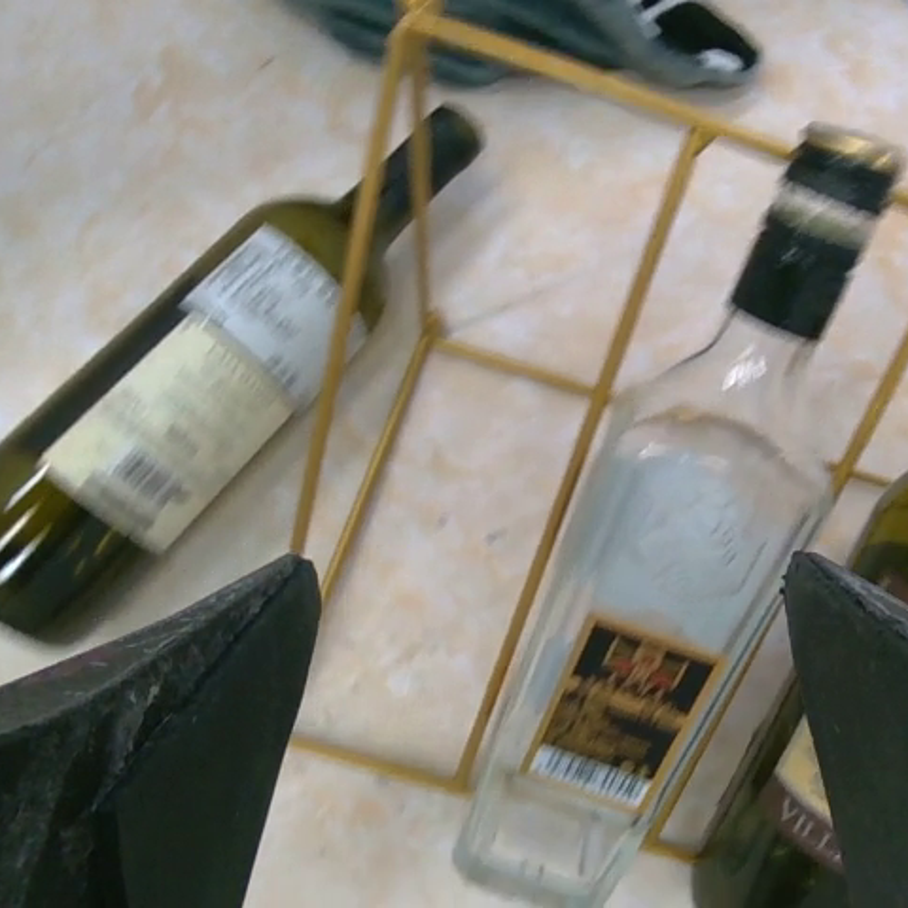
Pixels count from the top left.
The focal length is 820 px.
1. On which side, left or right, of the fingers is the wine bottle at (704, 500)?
Looks like right.
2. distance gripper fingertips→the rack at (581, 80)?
The rack at (581, 80) is 15.1 centimetres away.
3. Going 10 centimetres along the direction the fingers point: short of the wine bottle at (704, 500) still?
no
